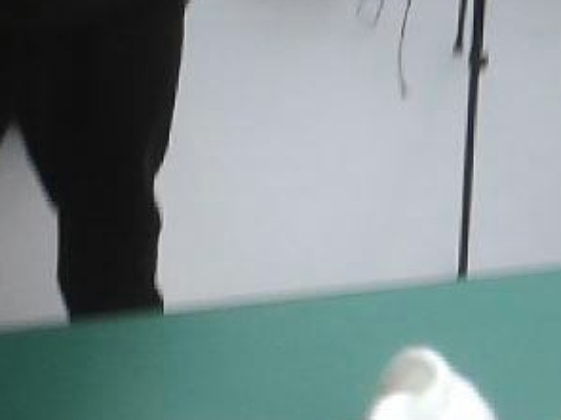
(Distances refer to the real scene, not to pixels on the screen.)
straight-line distance the point at (x=299, y=299) to the point at (x=472, y=261):
105.9 centimetres
the point at (x=495, y=305) camera depth:
79.6 centimetres
distance to the point at (x=472, y=261) minus distance to the point at (x=177, y=325):
103.2 centimetres
